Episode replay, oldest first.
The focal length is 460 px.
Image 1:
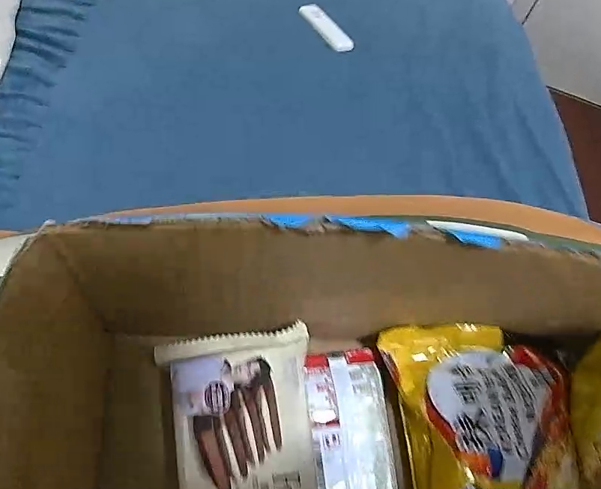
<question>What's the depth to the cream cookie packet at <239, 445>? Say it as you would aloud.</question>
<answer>seven inches</answer>
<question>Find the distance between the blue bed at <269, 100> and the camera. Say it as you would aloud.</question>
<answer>thirty-one inches</answer>
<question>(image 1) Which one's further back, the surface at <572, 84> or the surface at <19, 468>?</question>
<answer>the surface at <572, 84></answer>
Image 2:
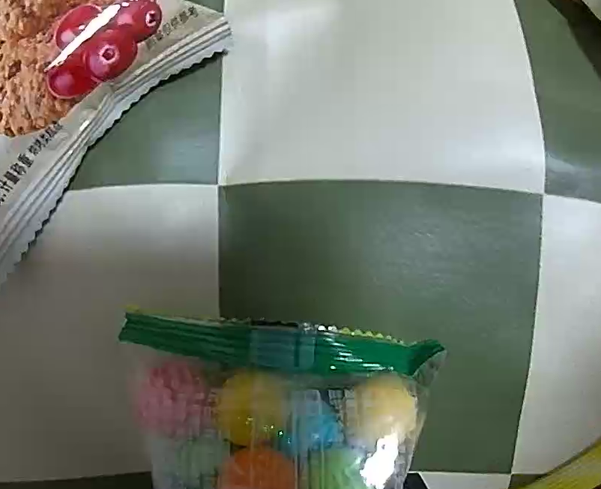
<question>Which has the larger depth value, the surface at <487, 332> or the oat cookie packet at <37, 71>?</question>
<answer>the surface at <487, 332></answer>
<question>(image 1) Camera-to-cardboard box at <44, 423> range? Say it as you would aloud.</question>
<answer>six inches</answer>
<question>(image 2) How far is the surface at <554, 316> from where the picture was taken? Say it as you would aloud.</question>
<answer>five inches</answer>
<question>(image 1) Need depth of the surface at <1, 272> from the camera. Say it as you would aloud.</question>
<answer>nine inches</answer>
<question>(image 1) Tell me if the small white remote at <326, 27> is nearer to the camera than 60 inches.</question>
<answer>yep</answer>
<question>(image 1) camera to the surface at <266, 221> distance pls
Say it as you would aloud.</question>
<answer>six inches</answer>
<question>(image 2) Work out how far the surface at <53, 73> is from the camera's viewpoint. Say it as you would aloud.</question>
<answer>four inches</answer>
